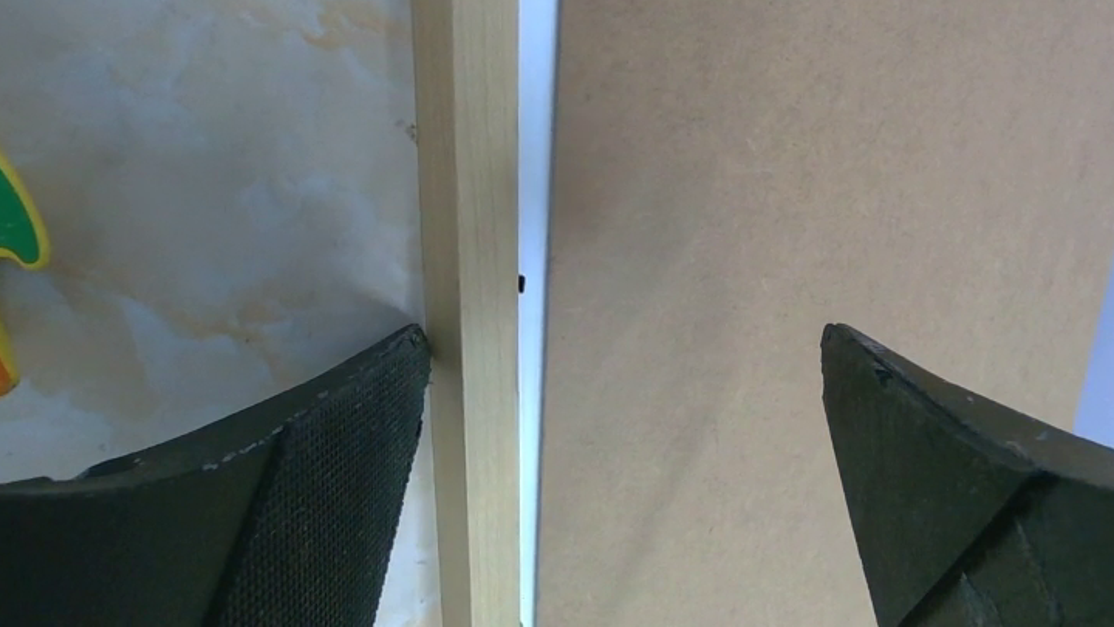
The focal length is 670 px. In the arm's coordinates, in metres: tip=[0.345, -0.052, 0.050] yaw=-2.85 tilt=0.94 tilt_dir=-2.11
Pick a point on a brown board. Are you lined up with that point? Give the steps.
Brown board: at (857, 89)
Going straight down, the gripper lands at: (549, 311)
Error right in the picture ≈ 0.110 m
Error up in the picture ≈ 0.050 m
Picture right, in the arm's axes = (cos(yaw), sin(yaw)) = (cos(-2.85), sin(-2.85)) = (-0.958, -0.287)
Picture up, in the arm's axes = (-sin(yaw), cos(yaw)) = (0.287, -0.958)
Move = error right * picture right + error up * picture up = 0.110 * (-0.958, -0.287) + 0.050 * (0.287, -0.958) = (-0.091, -0.079) m
Target = tip + move = (0.345, -0.052) + (-0.091, -0.079) = (0.254, -0.131) m
Distance to move = sqrt((-0.091)^2 + (-0.079)^2) = 0.121 m
Lined up (within 0.02 m)? 0.121 >= 0.02, so no
